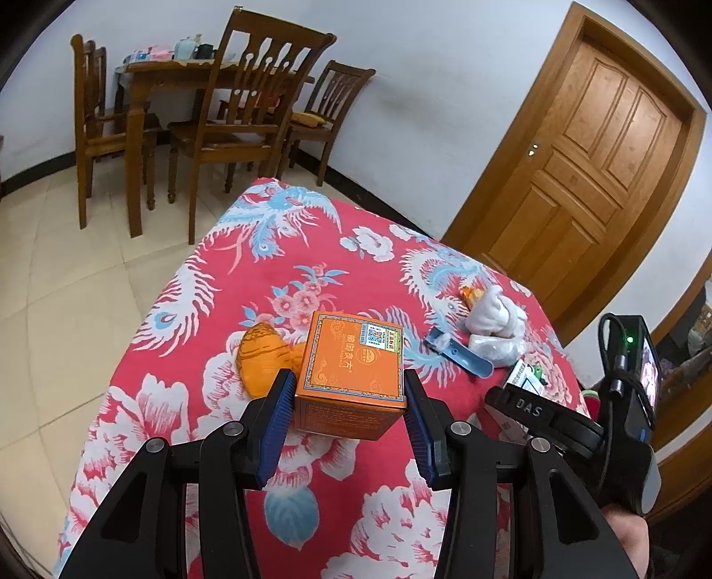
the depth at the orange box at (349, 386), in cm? 10.4 cm or so.
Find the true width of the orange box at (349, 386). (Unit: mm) The orange box at (349, 386): about 41 mm.
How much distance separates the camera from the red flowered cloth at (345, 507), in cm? Its depth is about 13.2 cm.
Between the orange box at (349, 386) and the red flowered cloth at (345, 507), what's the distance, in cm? The distance is about 9.3 cm.
